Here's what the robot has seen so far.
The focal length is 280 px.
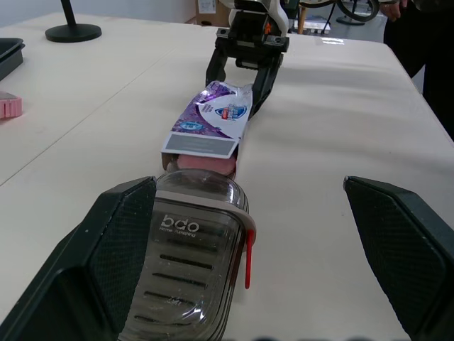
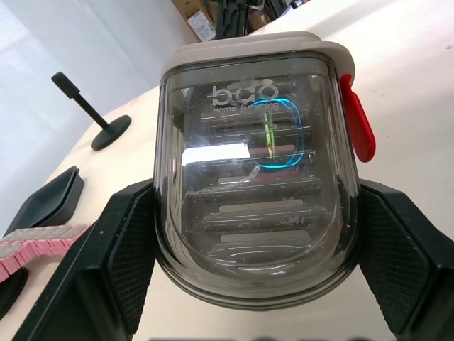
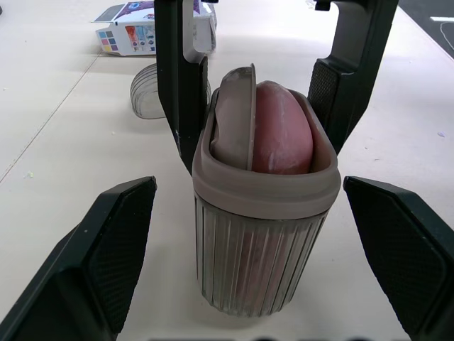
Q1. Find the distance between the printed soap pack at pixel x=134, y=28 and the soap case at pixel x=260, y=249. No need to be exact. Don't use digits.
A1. eleven inches

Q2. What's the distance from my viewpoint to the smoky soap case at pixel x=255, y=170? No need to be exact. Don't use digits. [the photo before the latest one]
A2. four inches

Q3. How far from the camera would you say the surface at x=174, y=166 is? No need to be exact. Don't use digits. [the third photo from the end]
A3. nine inches

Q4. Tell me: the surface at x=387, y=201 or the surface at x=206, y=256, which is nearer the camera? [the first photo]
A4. the surface at x=387, y=201

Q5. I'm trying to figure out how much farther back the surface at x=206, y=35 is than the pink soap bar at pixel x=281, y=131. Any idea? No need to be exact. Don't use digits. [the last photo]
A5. eight inches

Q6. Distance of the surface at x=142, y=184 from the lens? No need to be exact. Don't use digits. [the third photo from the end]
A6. three inches

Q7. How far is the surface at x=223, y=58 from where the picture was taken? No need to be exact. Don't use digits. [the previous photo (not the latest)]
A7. four inches

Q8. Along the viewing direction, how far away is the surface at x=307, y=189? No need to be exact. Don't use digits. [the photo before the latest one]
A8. three inches

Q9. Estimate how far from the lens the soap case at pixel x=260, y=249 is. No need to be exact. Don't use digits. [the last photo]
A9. three inches

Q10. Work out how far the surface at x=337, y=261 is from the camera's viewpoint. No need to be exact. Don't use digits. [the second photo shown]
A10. three inches

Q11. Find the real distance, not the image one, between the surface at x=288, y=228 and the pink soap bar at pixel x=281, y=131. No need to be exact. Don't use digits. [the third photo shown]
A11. one inch

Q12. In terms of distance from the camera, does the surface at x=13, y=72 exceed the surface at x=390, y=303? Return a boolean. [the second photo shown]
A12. true

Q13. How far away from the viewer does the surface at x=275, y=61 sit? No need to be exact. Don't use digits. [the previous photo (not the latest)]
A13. four inches

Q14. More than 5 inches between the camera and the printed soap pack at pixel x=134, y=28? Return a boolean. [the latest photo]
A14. true

